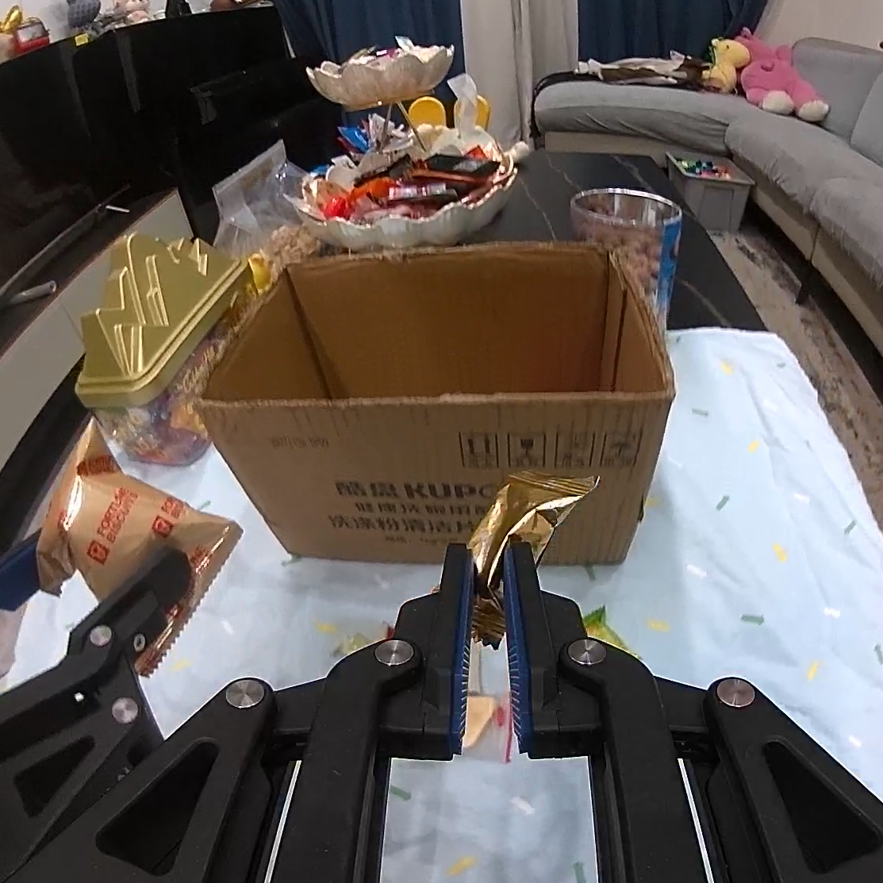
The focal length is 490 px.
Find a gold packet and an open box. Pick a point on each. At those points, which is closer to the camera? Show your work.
Gold packet: pixel (528, 515), depth ≈ 12.6 cm
Open box: pixel (433, 428), depth ≈ 21.3 cm
Compare the depths: 12.6 < 21.3
Answer: gold packet
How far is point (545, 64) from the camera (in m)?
2.047
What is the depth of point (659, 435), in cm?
21.3
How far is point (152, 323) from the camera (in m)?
0.349
